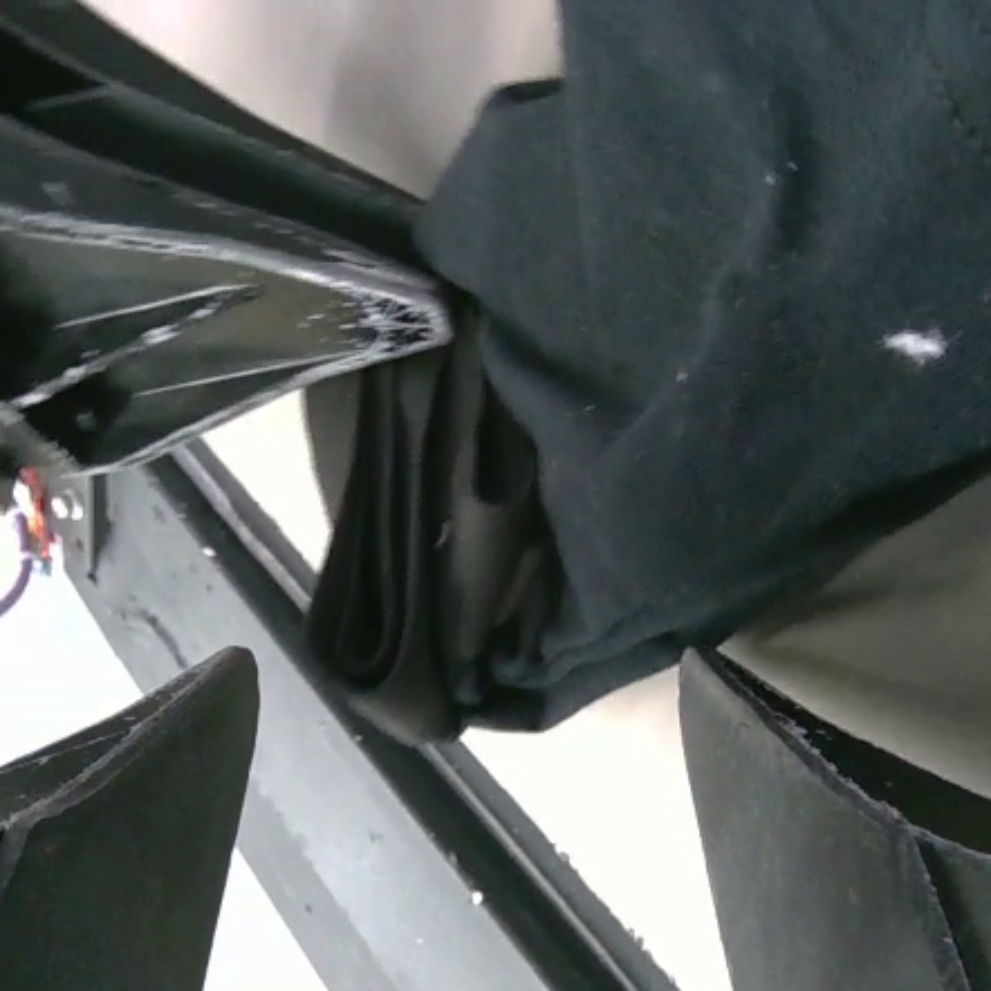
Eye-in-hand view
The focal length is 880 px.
The Euclidean distance from the gripper fingertips to the black cloth at column 792, row 258 is 0.08 meters.
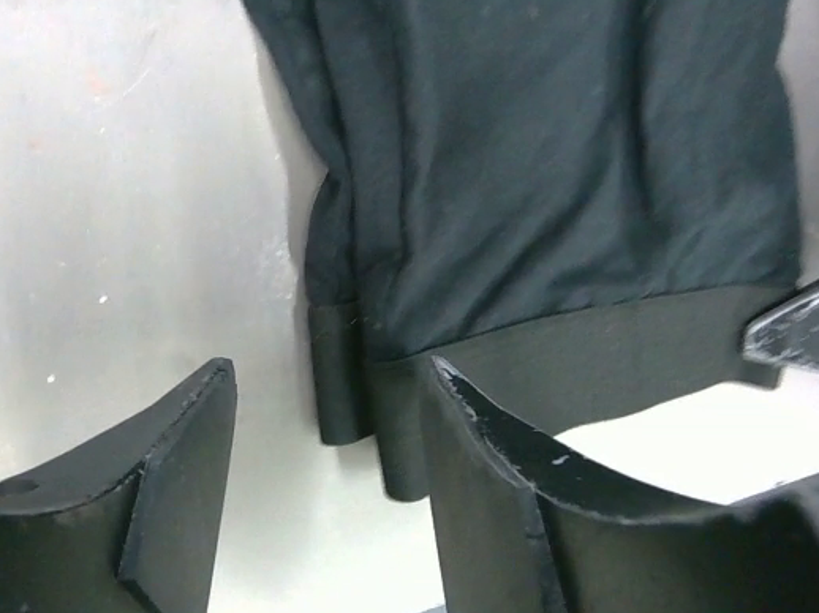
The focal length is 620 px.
The Euclidean distance from the gripper fingertips to the black cloth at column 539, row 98 is 0.10 meters.
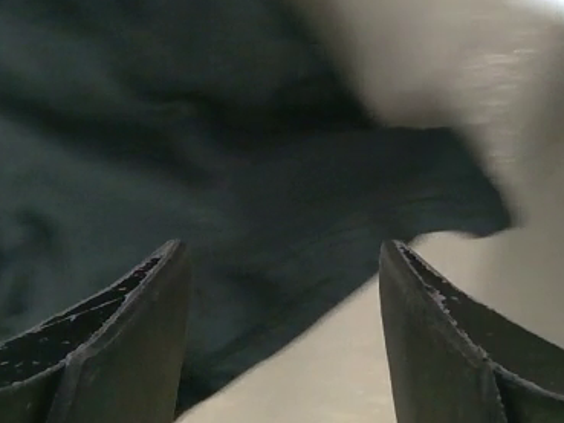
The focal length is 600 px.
The Euclidean distance from the gripper fingertips to the black cloth at column 66, row 112 is 0.11 meters.
